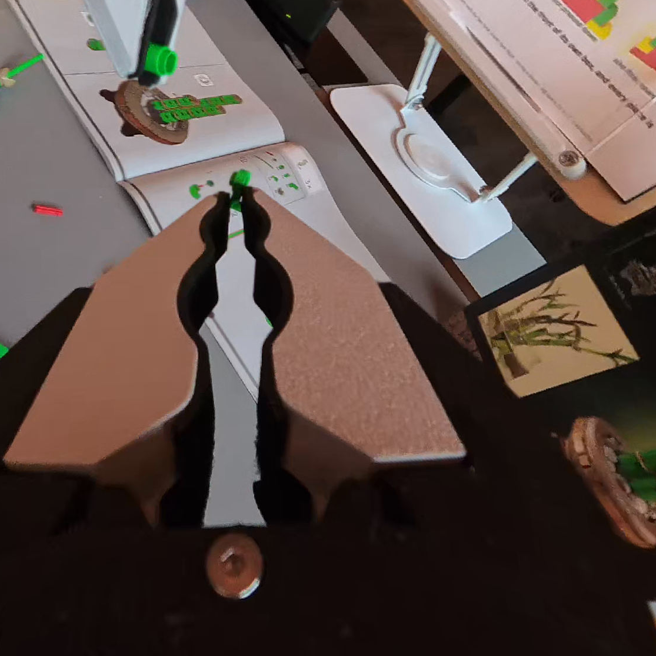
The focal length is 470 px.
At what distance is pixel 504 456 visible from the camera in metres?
0.075

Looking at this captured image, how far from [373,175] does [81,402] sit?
439mm

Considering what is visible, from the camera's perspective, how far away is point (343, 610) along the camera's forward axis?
0.178 ft

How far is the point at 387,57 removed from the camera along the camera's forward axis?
2.312 meters

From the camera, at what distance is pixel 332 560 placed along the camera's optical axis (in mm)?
57

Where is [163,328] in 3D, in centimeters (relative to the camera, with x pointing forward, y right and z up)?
(8.3, -3.0, 0.1)

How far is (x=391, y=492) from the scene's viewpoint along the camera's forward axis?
69 mm

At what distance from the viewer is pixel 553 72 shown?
1.194ft

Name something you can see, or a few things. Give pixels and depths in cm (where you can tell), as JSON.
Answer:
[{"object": "open instruction booklet", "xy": [197, 136], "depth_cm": 34.0}, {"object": "small green clip", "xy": [240, 178]}, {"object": "white stand", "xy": [429, 166], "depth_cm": 51.3}]

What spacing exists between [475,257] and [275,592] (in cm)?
49.1

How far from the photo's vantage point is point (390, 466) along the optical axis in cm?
7.1

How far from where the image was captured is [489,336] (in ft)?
1.294

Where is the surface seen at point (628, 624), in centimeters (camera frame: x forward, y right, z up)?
(6.3, 2.9, -2.9)
